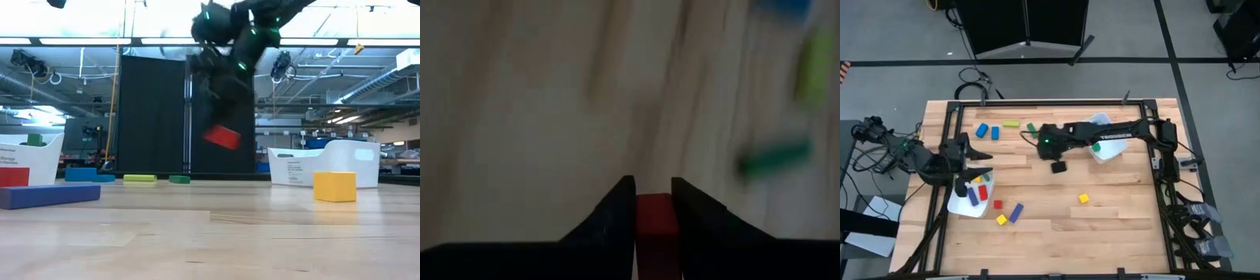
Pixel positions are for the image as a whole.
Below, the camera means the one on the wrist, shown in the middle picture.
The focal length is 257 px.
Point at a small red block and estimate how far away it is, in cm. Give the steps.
Pixel: (655, 229)
Endpoints: (636, 240), (678, 237)
Size in the image = sqrt((678 - 636)**2 + (240 - 237)**2) = 42 px
Real size ~ 1.3 cm
Distance = focal length * real size / size in the image = 257 * 1.3 / 42 = 8.0 cm
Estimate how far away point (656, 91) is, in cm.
21.1
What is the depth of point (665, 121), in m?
0.209
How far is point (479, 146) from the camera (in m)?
0.174
